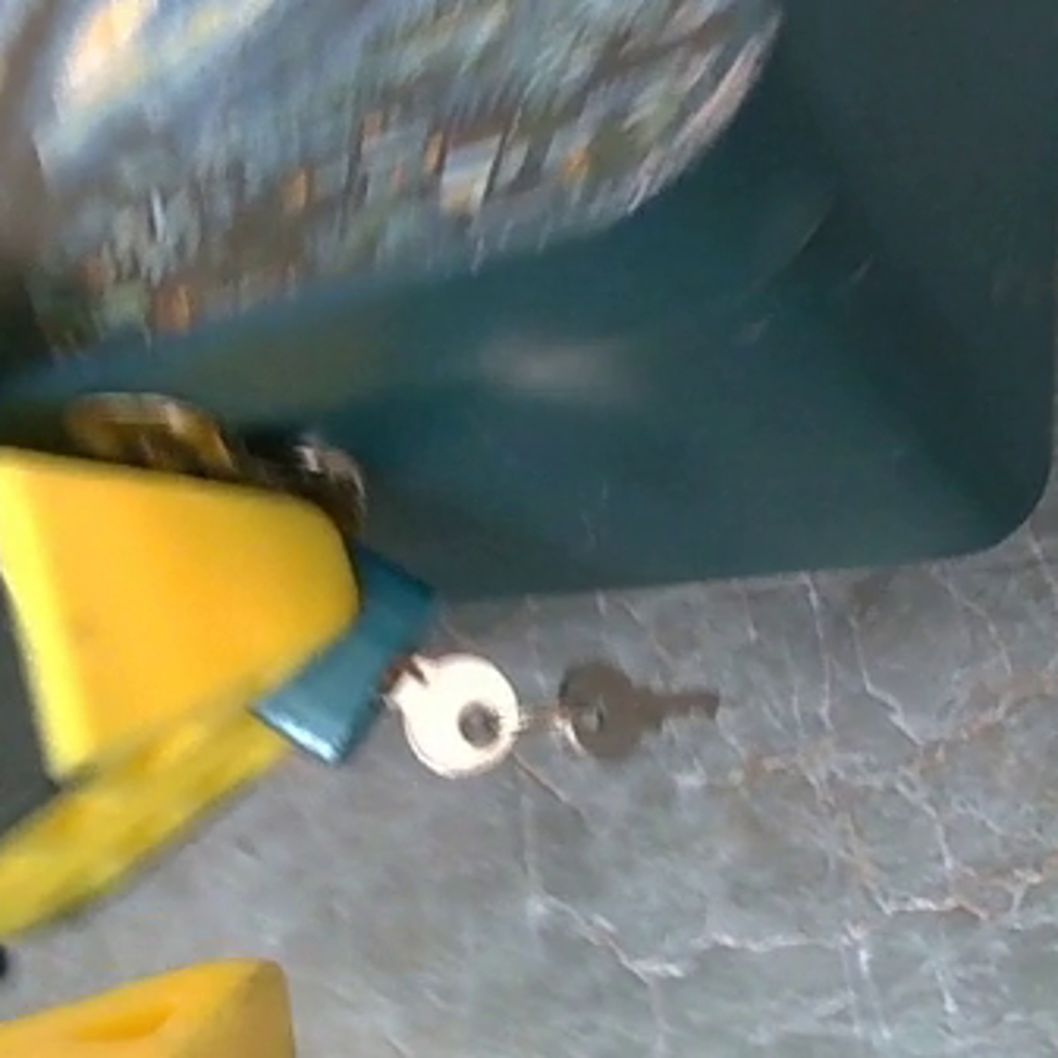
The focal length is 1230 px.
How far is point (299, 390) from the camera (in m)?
0.132
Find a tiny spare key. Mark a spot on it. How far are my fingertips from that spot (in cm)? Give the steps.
Where the fingertips would meet: at (686, 1019), depth ≈ 9.3 cm
Tiny spare key: at (626, 711), depth ≈ 21.2 cm
Ahead = object depth - fingertip depth = 21.2 - 9.3 = 11.9 cm
Right of the fingertips ≈ -1.0 cm
Down from the fingertips ≈ -0.9 cm
Total distance = √(ahead² + right² + down²) = √(11.9² + (-1.0)² + (-0.9)²) = 12.0 cm
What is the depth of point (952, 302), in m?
0.130
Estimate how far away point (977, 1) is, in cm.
14.1
